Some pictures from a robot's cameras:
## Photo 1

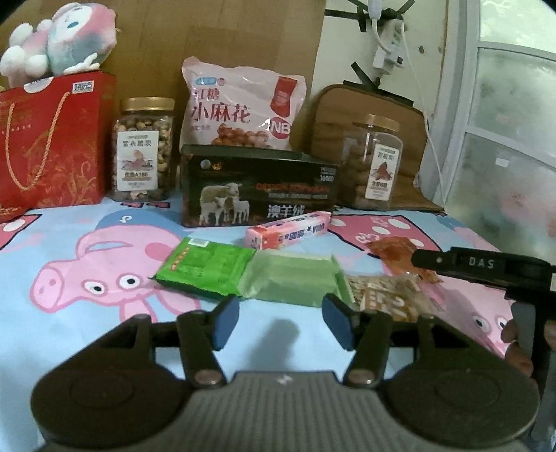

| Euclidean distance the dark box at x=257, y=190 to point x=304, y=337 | 0.181 m |
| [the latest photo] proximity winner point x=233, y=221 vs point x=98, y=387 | Point x=98, y=387 |
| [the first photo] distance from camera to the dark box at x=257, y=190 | 0.292 m |
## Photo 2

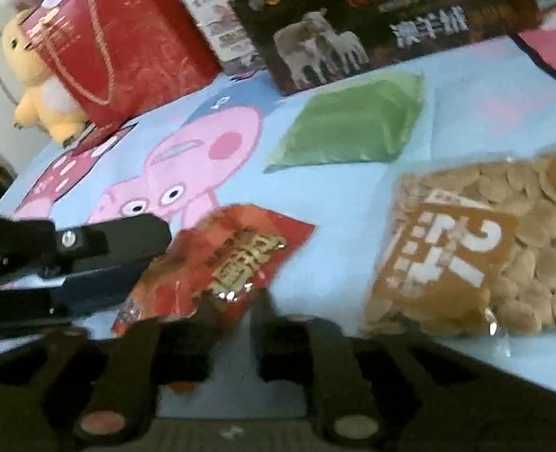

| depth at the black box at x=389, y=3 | 0.232 m |
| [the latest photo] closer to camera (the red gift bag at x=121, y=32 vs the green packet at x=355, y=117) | The green packet |
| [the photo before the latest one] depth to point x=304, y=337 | 0.166 m |
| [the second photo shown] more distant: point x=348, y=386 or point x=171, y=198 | Point x=171, y=198 |
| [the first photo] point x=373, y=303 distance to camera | 0.192 m |
